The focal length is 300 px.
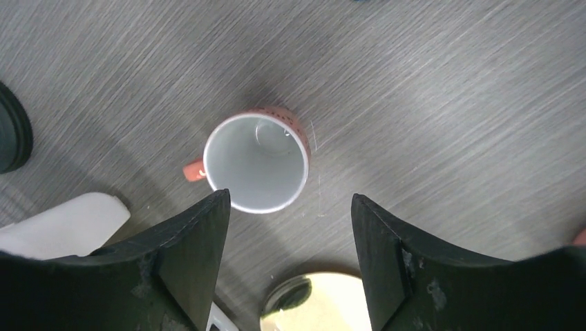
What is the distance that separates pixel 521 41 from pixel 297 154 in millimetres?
200

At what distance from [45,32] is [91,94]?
63 millimetres

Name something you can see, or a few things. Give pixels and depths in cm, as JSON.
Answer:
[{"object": "mug", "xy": [256, 162], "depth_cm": 26.1}]

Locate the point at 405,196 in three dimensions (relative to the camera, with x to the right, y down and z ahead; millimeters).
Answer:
(106, 28, 283)

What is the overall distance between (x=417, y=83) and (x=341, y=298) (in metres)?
0.234

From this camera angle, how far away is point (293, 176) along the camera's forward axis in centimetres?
22.0

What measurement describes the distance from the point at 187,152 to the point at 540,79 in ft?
1.026

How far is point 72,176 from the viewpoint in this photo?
12.31 inches

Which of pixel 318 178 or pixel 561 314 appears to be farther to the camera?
pixel 318 178

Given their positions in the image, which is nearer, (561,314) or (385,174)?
(561,314)

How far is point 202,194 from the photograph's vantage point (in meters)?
0.304

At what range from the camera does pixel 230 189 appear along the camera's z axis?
20.6 cm

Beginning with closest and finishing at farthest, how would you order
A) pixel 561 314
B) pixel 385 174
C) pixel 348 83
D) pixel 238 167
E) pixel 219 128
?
pixel 561 314 < pixel 219 128 < pixel 238 167 < pixel 348 83 < pixel 385 174

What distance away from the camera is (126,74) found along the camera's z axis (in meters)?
0.271

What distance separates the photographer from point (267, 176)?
0.243m

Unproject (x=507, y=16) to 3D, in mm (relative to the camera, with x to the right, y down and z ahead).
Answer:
(163, -115, 227)

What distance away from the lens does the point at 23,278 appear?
4.1 cm

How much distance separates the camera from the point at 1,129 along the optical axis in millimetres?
289
